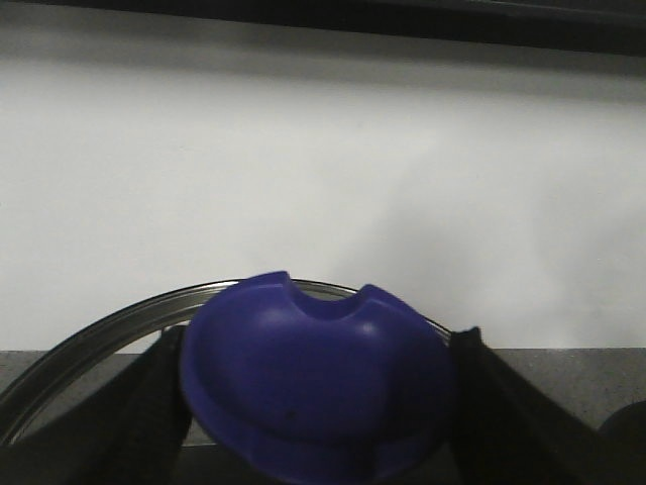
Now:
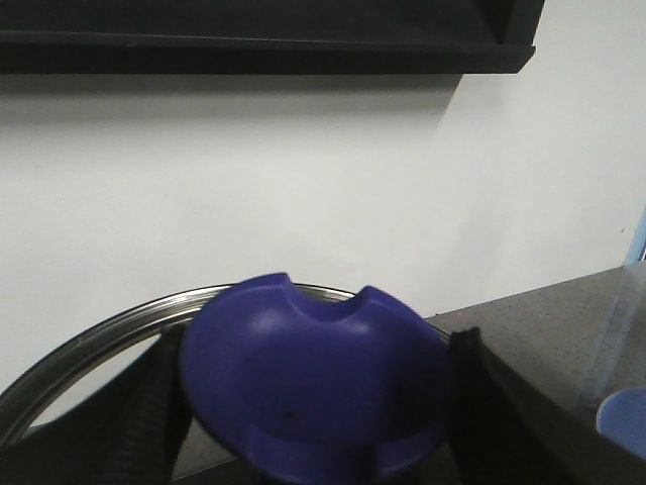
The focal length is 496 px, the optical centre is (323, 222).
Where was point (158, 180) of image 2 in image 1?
[458, 152]
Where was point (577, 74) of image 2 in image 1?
out of view
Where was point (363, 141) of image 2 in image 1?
out of view
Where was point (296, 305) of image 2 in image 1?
moved
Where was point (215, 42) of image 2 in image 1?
[586, 18]
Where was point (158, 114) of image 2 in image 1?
[479, 87]
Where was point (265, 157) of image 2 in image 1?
[568, 143]
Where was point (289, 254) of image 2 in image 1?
[558, 248]
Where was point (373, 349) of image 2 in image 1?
moved
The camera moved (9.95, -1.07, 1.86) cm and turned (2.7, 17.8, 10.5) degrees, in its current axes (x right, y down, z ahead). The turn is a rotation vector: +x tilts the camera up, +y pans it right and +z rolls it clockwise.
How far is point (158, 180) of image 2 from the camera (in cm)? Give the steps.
Match in image 1: (458, 152)
Lens distortion: small
Corrected for the turn = (458, 152) rotated by (-2.7, -17.8, -10.5) degrees = (289, 169)
Shift in x = 289 - 158 = 131 px
Pixels from centre = 289 - 323 = -34 px
Depth = (focal length * move right - pixels from centre * move ahead) / shift = (496 * 9.95 - (-34) * 1.86) / 131 = (4935.2 - (-63.24)) / 131 = 4998.44 / 131 = 38.2 cm
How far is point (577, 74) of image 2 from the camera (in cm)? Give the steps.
Match in image 1: out of view, so can't triangulate
Estimated depth ≈ 54.7 cm
